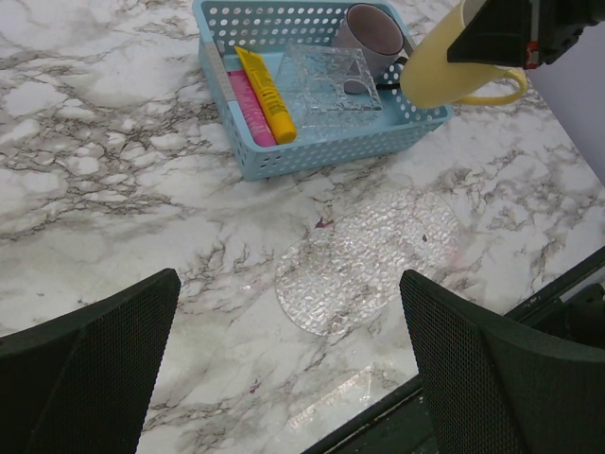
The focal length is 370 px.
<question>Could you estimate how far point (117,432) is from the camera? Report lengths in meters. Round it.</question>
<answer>Somewhere near 0.10 meters.</answer>
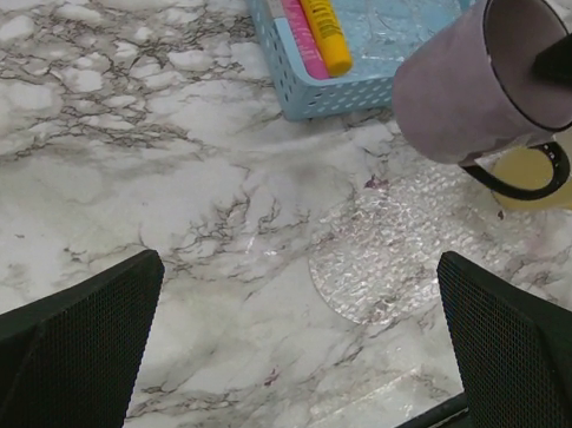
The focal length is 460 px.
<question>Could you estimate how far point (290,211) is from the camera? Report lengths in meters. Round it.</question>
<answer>Somewhere near 0.42 meters.</answer>
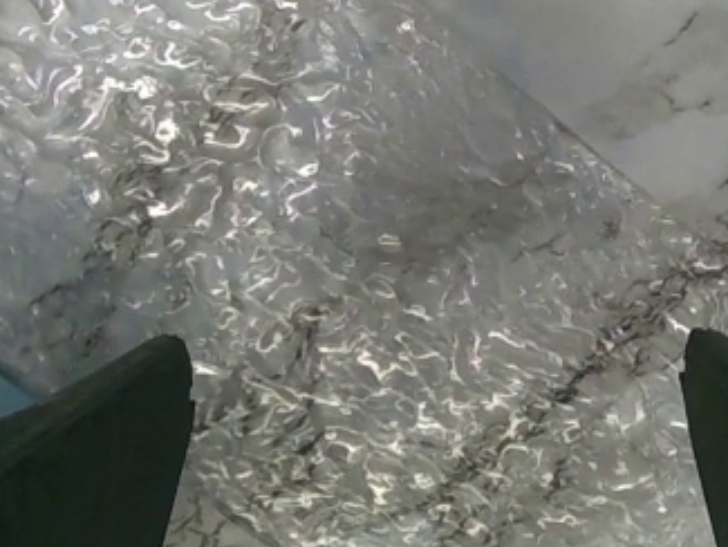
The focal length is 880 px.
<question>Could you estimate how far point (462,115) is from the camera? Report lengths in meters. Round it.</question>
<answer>Somewhere near 0.18 meters.</answer>
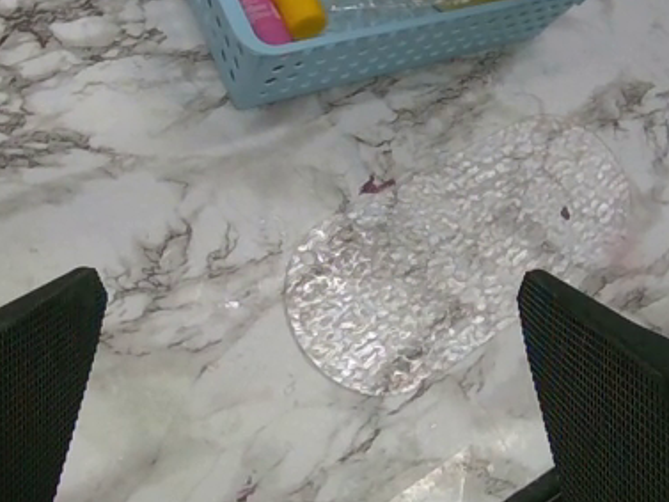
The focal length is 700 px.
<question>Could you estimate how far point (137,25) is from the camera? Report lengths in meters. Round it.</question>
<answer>Somewhere near 0.44 meters.</answer>
